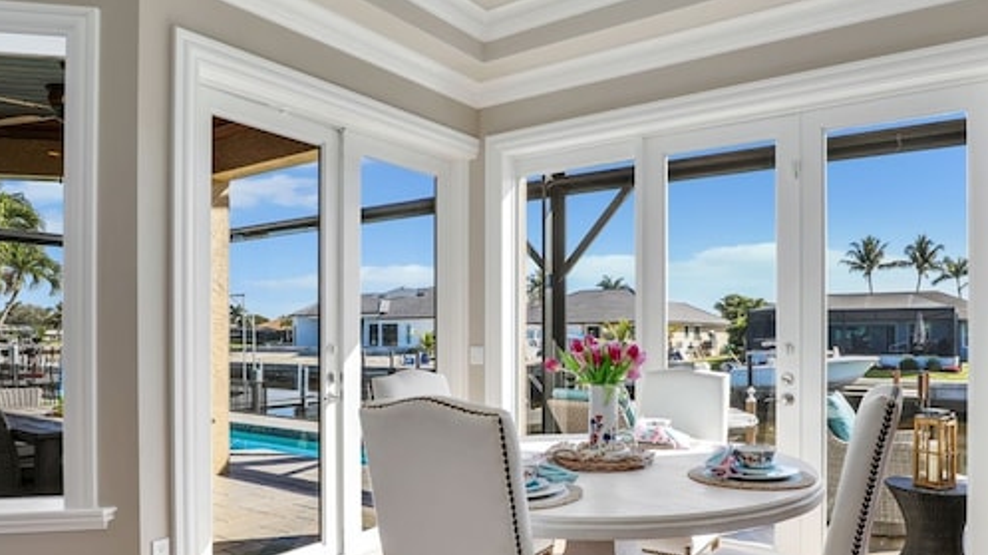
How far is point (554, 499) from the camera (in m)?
1.743
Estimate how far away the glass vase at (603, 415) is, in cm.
231.6
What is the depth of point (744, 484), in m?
1.915
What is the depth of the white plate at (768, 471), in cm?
194.2
